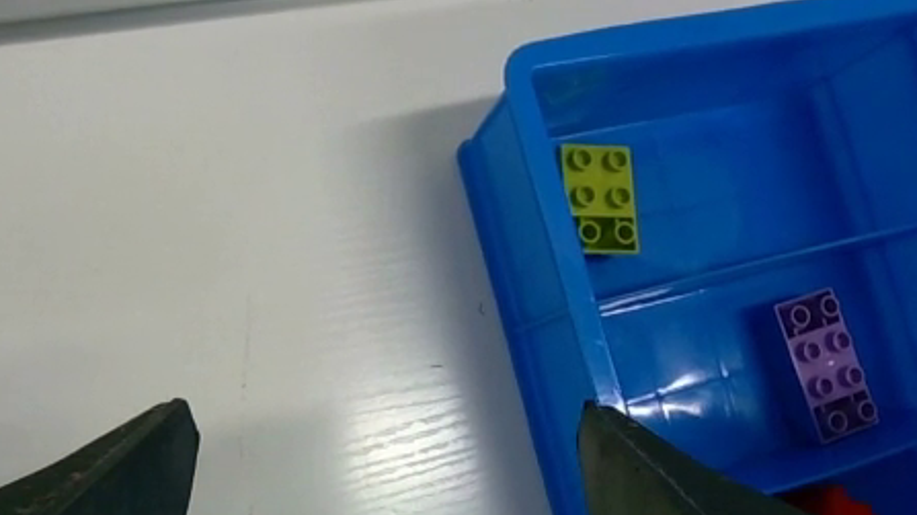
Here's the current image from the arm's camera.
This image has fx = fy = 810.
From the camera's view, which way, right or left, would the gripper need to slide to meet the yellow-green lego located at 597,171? right
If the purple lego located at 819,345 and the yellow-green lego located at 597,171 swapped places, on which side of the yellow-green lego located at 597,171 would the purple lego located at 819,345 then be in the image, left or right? left
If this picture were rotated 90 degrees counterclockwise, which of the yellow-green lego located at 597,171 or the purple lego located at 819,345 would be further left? the yellow-green lego
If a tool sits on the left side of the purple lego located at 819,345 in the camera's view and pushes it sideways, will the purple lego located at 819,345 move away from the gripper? yes
